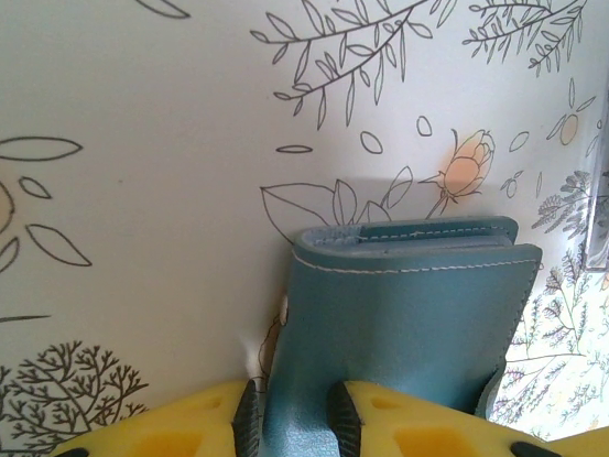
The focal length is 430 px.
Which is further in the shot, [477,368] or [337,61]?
[477,368]

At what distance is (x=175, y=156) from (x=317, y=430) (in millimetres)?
68

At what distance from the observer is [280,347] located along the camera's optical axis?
91mm

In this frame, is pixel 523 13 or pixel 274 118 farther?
pixel 523 13

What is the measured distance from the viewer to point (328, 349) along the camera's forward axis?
0.087 m

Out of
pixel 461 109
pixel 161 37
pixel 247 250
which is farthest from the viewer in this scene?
pixel 461 109

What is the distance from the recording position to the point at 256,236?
8.2 cm

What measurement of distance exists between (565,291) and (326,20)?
155 mm

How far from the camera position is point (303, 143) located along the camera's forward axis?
82 mm

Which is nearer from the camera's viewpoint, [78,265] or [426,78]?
[78,265]

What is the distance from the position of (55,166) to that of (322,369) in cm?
6.2

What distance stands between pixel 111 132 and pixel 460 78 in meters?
0.077

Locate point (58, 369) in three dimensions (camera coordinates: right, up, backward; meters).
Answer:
(-0.041, -0.024, -0.069)

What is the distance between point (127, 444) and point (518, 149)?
11.8 cm

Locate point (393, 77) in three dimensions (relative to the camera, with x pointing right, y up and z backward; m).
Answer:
(0.018, 0.031, -0.088)

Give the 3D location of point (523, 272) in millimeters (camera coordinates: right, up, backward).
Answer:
(55, -11, -109)

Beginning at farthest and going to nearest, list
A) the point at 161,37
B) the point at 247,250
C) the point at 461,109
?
the point at 461,109 → the point at 247,250 → the point at 161,37

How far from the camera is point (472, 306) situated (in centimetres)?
10.1

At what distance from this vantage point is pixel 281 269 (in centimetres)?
8.9

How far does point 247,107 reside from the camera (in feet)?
0.239

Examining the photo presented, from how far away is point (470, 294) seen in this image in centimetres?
9.9

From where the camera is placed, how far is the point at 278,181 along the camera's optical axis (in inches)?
3.20

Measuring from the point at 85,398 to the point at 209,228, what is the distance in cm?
3.7
